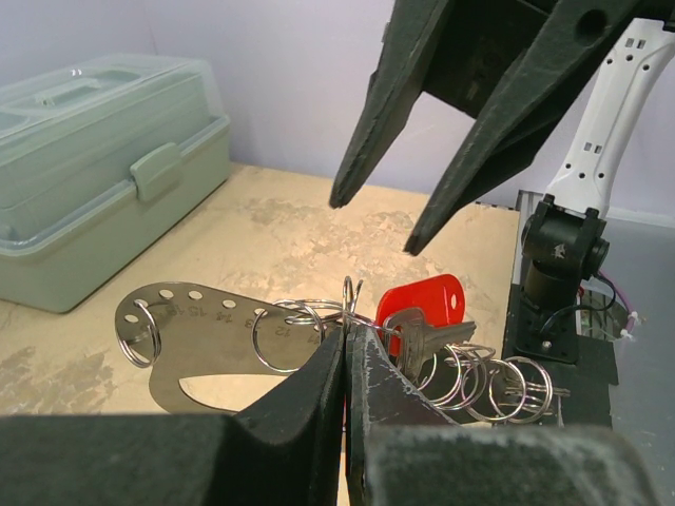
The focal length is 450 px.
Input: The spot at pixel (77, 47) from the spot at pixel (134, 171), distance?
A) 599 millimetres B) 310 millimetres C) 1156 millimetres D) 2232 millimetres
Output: B
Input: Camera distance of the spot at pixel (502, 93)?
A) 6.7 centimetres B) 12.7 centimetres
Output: B
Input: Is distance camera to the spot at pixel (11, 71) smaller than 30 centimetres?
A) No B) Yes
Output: A
